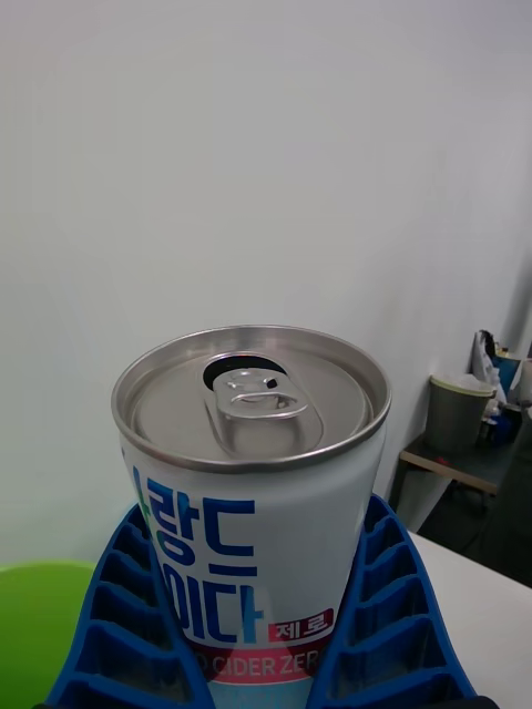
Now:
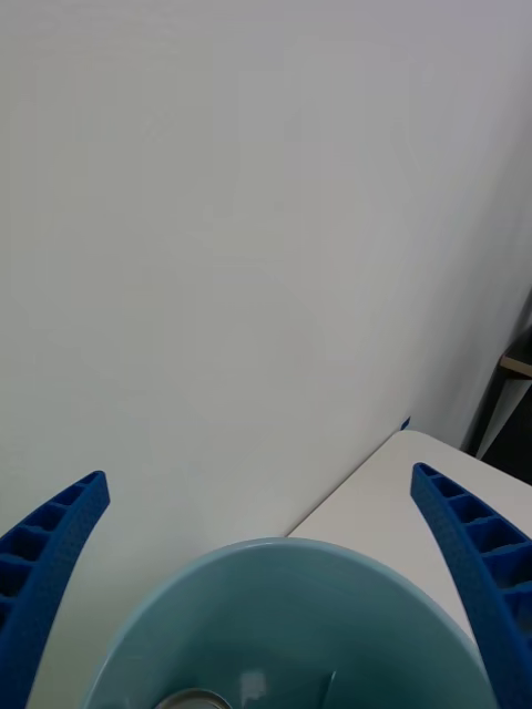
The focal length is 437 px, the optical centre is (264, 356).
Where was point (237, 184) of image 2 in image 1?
[198, 312]
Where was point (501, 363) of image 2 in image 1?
[401, 456]
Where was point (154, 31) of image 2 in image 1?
[170, 254]
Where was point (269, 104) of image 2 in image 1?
[215, 278]
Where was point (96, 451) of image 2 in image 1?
[116, 439]
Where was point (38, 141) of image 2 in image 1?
[123, 292]
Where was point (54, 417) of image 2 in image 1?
[102, 413]
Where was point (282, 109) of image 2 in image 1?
[221, 280]
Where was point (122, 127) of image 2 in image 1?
[153, 288]
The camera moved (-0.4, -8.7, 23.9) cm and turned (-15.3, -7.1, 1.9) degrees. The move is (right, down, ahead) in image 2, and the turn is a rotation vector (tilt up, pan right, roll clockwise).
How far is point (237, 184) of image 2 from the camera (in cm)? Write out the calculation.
In image 1: (198, 312)
Lens distortion: small
With the camera's turn undone = (198, 312) rotated by (15.3, 7.1, -1.9) degrees = (247, 190)
Disparity in x = 247 - 237 = 10 px
Pixels from centre = 247 - 264 = -17 px
Depth = (focal length * move right - pixels from centre * move ahead) / disparity = (437 * (-0.4) - (-17) * 23.9) / 10 = (-174.8 - (-406.3)) / 10 = 231.5 / 10 = 23.1 cm
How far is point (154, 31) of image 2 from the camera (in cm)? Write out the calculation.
In image 1: (170, 254)
Lens distortion: small
With the camera's turn undone = (170, 254) rotated by (15.3, 7.1, -1.9) degrees = (213, 126)
Disparity in y = 126 - 31 = 95 px
Pixels from centre = 126 - 356 = -230 px
Depth = (focal length * move down - pixels from centre * move ahead) / disparity = (437 * (-8.7) - (-230) * 23.9) / 95 = (-3801.9 - (-5497)) / 95 = 1695.1 / 95 = 17.8 cm
